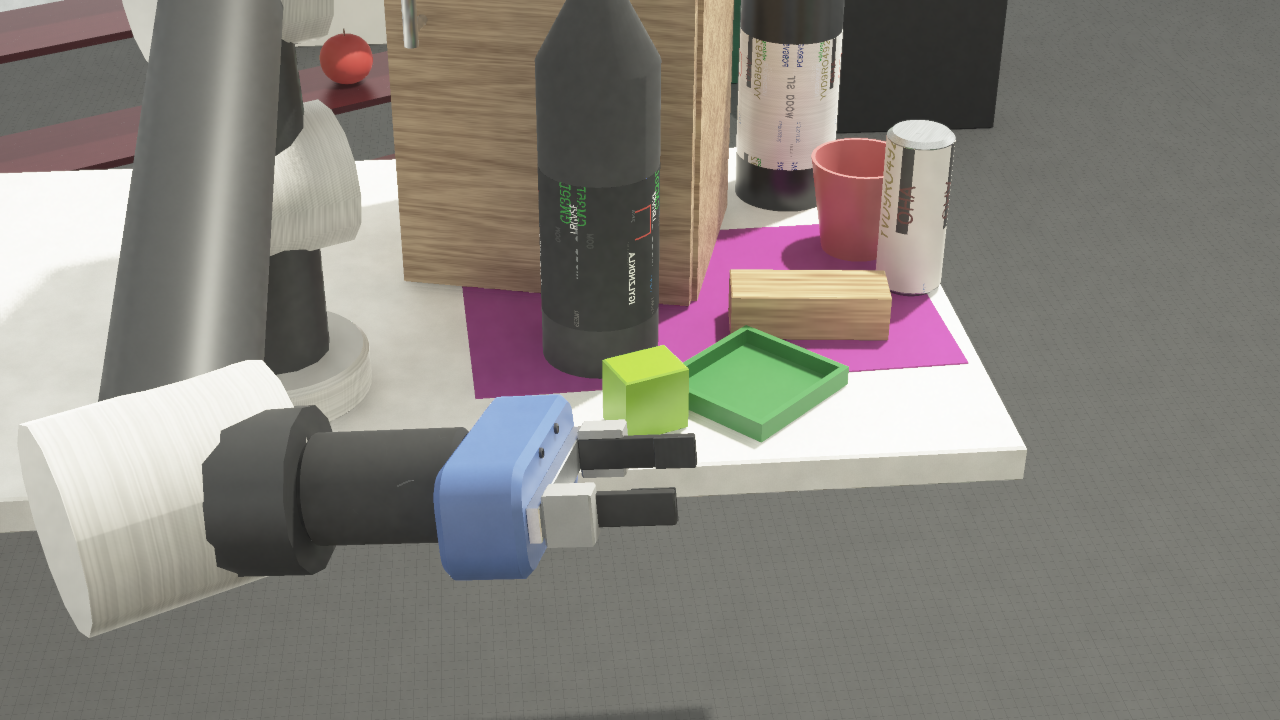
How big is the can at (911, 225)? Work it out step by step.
Physical span ≈ 14.0 cm
Opposite edges: (904, 295), (922, 120)
Span in the image = √((922 − 904)² + (295 − 120)²) = 176 px
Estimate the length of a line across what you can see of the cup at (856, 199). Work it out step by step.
Physical span ≈ 5.4 cm
Opposite edges: (816, 196), (880, 201)
Span in the image = √((880 − 816)² + (201 − 196)²) = 64 px
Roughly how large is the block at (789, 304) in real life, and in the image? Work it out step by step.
Physical span ≈ 12.3 cm
Opposite edges: (728, 304), (890, 305)
Span in the image = √((890 − 728)² + (305 − 304)²) = 162 px
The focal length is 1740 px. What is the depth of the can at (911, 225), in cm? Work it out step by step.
Distance = focal length × physical span / span in the image = 1740 × 14.0 / 176 = 138.4 cm
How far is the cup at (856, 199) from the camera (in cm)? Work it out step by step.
Distance = focal length × physical span / span in the image = 1740 × 5.4 / 64 = 146.8 cm
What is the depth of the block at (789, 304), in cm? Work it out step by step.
Distance = focal length × physical span / span in the image = 1740 × 12.3 / 162 = 132.1 cm
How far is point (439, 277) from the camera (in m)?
1.41
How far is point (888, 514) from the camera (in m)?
2.22
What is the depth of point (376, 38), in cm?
368.7
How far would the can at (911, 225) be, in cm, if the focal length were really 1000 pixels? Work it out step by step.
Distance = focal length × physical span / span in the image = 1000 × 14.0 / 176 = 79.5 cm
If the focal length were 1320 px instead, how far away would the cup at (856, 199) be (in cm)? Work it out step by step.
Distance = focal length × physical span / span in the image = 1320 × 5.4 / 64 = 111.4 cm
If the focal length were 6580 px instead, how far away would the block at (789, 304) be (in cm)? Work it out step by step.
Distance = focal length × physical span / span in the image = 6580 × 12.3 / 162 = 499.6 cm
